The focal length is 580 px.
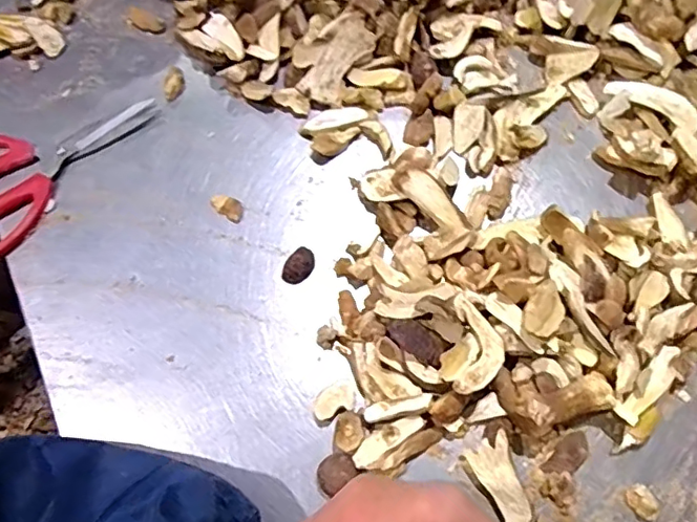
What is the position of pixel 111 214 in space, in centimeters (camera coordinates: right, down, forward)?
(-17.1, -3.4, 42.1)

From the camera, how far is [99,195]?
42.6cm

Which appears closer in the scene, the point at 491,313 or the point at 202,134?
the point at 491,313

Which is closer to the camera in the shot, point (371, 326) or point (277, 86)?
point (371, 326)

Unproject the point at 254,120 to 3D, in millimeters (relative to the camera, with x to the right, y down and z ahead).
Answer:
(-72, -109, 449)

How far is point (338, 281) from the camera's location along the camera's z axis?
39.8 centimetres

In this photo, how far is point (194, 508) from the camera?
28.9cm

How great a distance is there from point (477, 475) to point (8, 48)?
481 mm

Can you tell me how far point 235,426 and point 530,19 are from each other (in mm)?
384

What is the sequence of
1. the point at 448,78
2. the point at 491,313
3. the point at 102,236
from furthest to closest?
the point at 448,78 → the point at 102,236 → the point at 491,313

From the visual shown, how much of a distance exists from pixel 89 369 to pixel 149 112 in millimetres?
199

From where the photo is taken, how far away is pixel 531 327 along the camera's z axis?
1.109 feet

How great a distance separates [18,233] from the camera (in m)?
0.412

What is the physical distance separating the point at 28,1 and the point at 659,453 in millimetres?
591

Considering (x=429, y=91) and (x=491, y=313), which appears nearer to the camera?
(x=491, y=313)

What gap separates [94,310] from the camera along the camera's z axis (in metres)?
0.393

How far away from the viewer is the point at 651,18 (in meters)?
0.431

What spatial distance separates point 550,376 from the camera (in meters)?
0.348

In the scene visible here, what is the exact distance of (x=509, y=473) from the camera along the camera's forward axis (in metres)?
0.337

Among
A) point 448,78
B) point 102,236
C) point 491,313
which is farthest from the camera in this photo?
point 448,78

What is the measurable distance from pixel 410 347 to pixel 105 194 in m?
0.250

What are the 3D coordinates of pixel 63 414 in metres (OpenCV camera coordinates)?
(-0.180, 0.097, 0.367)

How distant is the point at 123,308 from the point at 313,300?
0.128 meters
